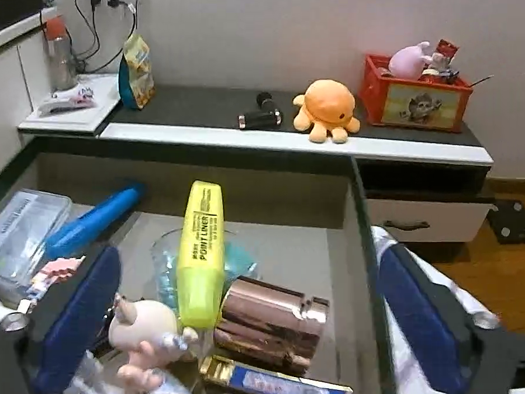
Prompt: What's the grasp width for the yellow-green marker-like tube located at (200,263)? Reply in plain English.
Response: Looks like 2.4 cm.

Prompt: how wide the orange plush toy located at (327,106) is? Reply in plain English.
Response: Around 15.1 cm, I'd say.

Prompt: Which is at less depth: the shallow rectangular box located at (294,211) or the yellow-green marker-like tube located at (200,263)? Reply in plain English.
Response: Should be the yellow-green marker-like tube.

